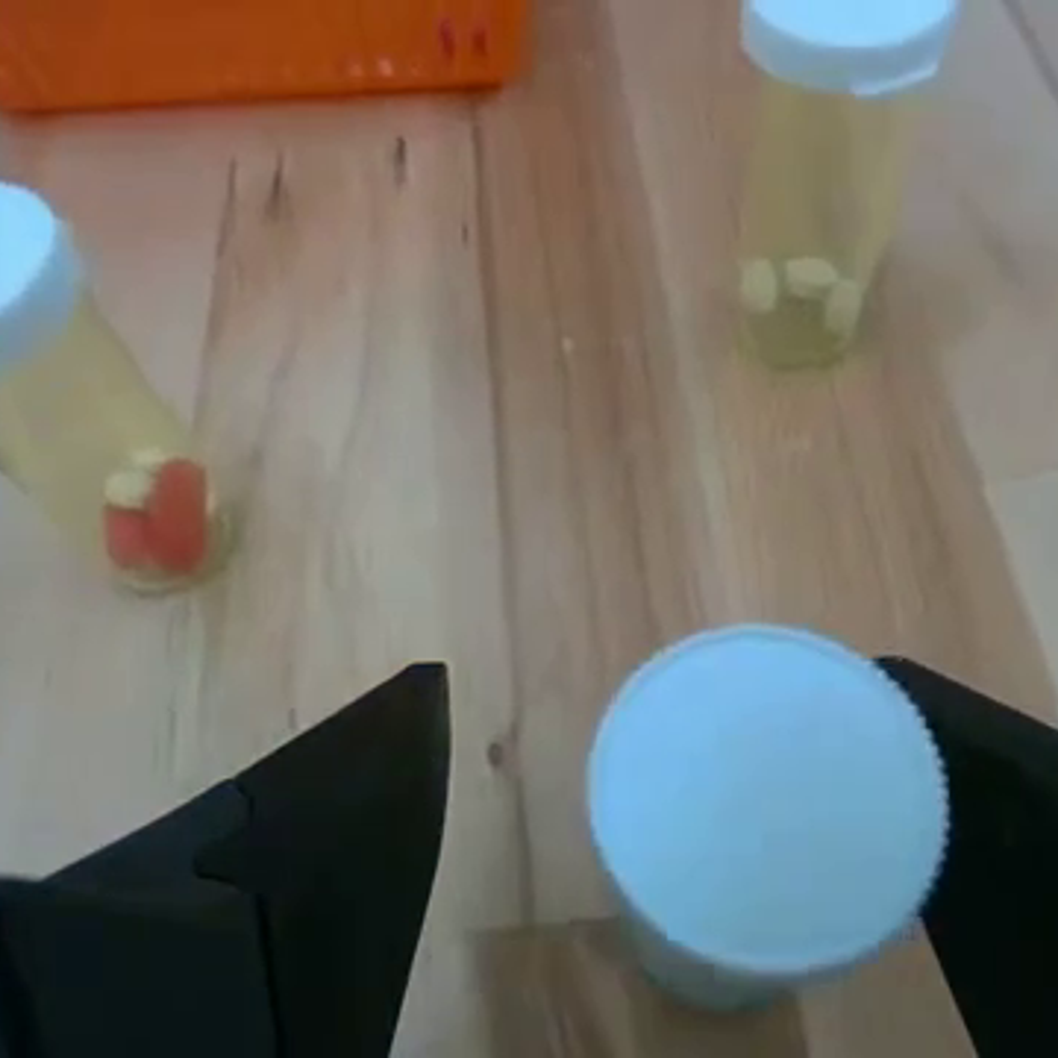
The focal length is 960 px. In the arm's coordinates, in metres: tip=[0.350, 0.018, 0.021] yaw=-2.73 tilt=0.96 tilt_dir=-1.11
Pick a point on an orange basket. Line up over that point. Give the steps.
Orange basket: pixel (33, 54)
Where the gripper would land: (670, 783)
Offset right in the picture ≈ -0.126 m
Offset up in the picture ≈ 0.152 m
Picture right, in the arm's axes = (cos(yaw), sin(yaw)) = (cos(-2.73), sin(-2.73)) = (-0.916, -0.400)
Picture up, in the arm's axes = (-sin(yaw), cos(yaw)) = (0.400, -0.916)
Move = offset right * picture right + offset up * picture up = -0.126 * (-0.916, -0.400) + 0.152 * (0.400, -0.916) = (0.176, -0.089) m
Target = tip + move = (0.350, 0.018) + (0.176, -0.089) = (0.526, -0.071) m
Length of the move = sqrt(0.176^2 + (-0.089)^2) = 0.197 m
Lined up before moving (within 0.02 m)? 0.197 >= 0.02, so no
